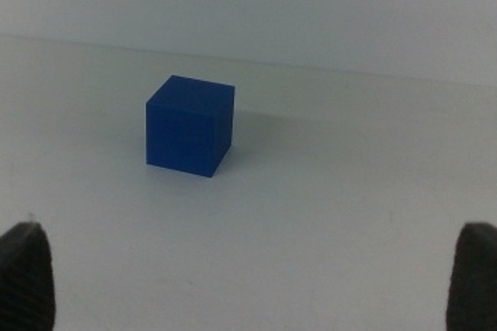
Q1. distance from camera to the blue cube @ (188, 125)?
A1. Estimated at 447 mm.

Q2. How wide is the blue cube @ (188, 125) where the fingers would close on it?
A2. It measures about 66 mm.

